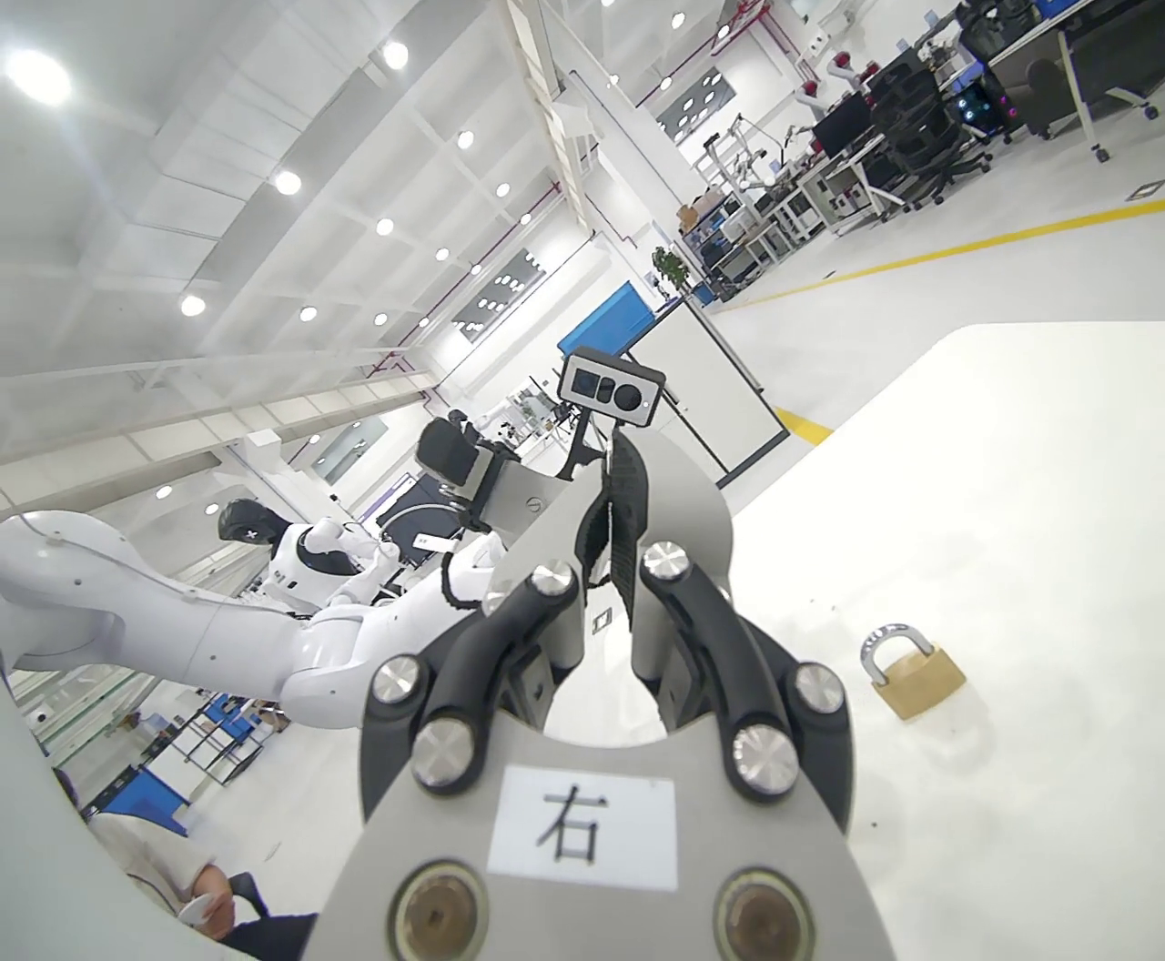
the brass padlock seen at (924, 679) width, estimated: 4.1 centimetres
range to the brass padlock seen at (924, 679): 23.7 centimetres
